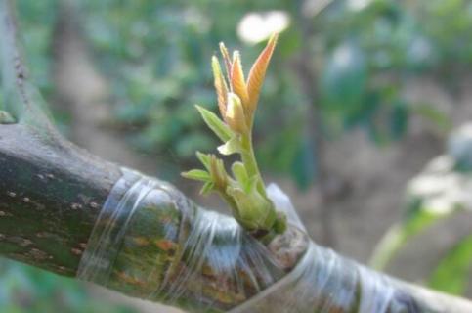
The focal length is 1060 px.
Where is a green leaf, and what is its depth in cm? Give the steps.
Pixel: (215, 124)
Edges: (196, 105), (230, 138)
Span in the image = sqrt((230 - 196)^2 + (138 - 105)^2) = 47 px
Real span ≈ 1.0 cm
Distance from the camera = focal length * real span / span in the image = 1060 * 1.0 / 47 = 22.6 cm
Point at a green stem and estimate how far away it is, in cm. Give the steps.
Pixel: (251, 162)
Edges: (243, 134), (265, 197)
Span in the image = sqrt((265 - 243)^2 + (197 - 134)^2) = 67 px
Real span ≈ 1.4 cm
Distance from the camera = focal length * real span / span in the image = 1060 * 1.4 / 67 = 22.1 cm
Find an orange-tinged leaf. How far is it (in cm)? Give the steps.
Pixel: (259, 71)
Edges: (249, 108), (275, 33)
Span in the image = sqrt((275 - 249)^2 + (108 - 33)^2) = 79 px
Real span ≈ 1.7 cm
Distance from the camera = focal length * real span / span in the image = 1060 * 1.7 / 79 = 22.8 cm
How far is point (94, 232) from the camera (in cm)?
22.5
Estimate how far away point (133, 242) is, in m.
0.228
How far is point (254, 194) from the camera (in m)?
0.230
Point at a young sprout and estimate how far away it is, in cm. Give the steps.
Pixel: (240, 144)
Edges: (223, 44), (244, 228)
Span in the image = sqrt((244 - 223)^2 + (228 - 44)^2) = 185 px
Real span ≈ 4.0 cm
Distance from the camera = focal length * real span / span in the image = 1060 * 4.0 / 185 = 22.9 cm
